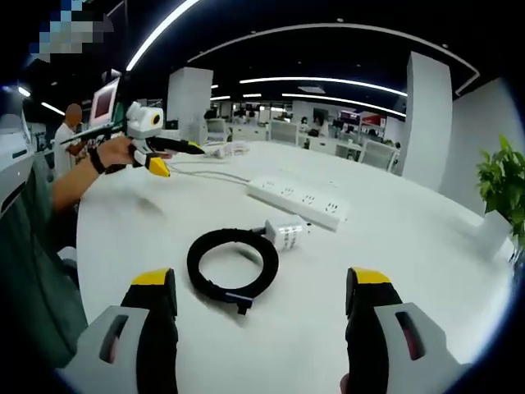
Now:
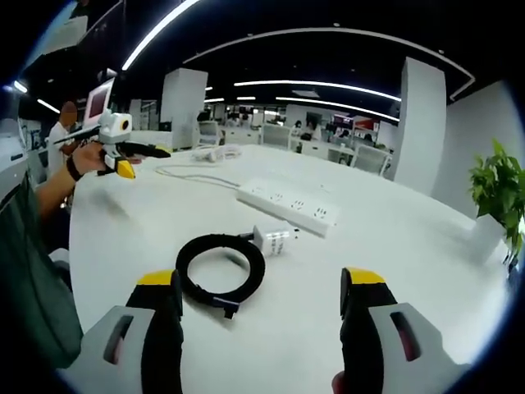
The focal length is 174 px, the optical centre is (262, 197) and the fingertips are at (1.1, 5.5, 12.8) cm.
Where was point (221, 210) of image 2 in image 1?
[231, 205]
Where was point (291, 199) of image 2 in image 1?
[302, 194]
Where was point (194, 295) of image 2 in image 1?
[207, 291]
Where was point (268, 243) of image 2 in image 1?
[281, 237]
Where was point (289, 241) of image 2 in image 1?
[301, 235]
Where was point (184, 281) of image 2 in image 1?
[196, 276]
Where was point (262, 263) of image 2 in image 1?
[276, 258]
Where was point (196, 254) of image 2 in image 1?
[207, 249]
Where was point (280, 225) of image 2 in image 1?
[292, 219]
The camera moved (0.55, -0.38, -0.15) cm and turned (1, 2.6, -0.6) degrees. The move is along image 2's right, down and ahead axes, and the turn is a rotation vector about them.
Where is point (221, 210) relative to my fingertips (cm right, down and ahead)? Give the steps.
Same point in image 1: (231, 205)
Lens distortion: small
Without the rotation = (231, 205) rotated by (-1, -2.6, 0.6) degrees = (223, 208)
Parallax in x = 223 - 221 = 2 px, too small to triangulate
Depth by eye ~ 32.6 cm
Right of the camera ~ -7.8 cm
Down from the camera ~ 2.6 cm
Offset = (right, down, depth) - fingertips = (-7.8, 2.6, 32.6) - (1.1, 5.5, 12.8) = (-8.9, -2.9, 19.8) cm
If I closed now, would that point be between the fingertips? no
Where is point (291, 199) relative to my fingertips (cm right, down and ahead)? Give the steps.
Same point in image 1: (302, 194)
Lens distortion: small
Without the rotation = (302, 194) rotated by (-1, -2.6, 0.6) degrees = (294, 197)
Parallax in x = 294 - 291 = 3 px, too small to triangulate
Depth by eye ~ 32.4 cm
Right of the camera ~ 5.6 cm
Down from the camera ~ 0.5 cm
Offset = (right, down, depth) - fingertips = (5.6, 0.5, 32.4) - (1.1, 5.5, 12.8) = (4.5, -5.0, 19.6) cm
If I closed now, would that point be between the fingertips? no
